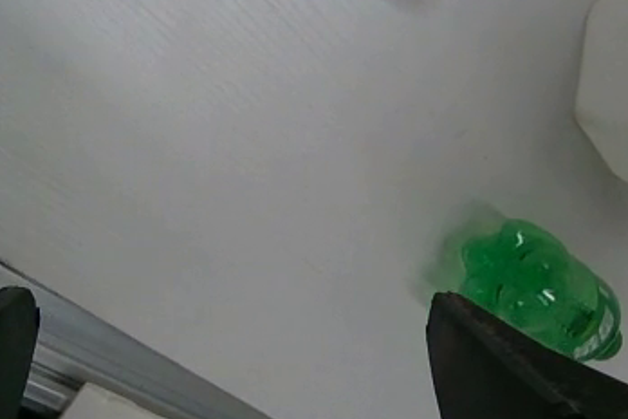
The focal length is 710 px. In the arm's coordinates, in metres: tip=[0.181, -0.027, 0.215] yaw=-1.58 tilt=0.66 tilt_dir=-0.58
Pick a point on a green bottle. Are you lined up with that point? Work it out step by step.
Green bottle: at (509, 268)
Going straight down, the gripper lands at: (75, 122)
Offset right in the image ≈ 0.218 m
Offset up in the image ≈ -0.088 m
Image right, in the arm's axes = (cos(yaw), sin(yaw)) = (cos(-1.58), sin(-1.58)) = (-0.009, -1.000)
Image up, in the arm's axes = (-sin(yaw), cos(yaw)) = (1.000, -0.009)
Move = offset right × image right + offset up × image up = 0.218 × (-0.009, -1.000) + (-0.088) × (1.000, -0.009) = (-0.090, -0.217) m
Goal = tip + move = (0.181, -0.027) + (-0.090, -0.217) = (0.091, -0.244) m
Length of the move = √((-0.090)² + (-0.217)²) = 0.235 m
Lined up (within 0.02 m)? 0.235 ≥ 0.02, so no
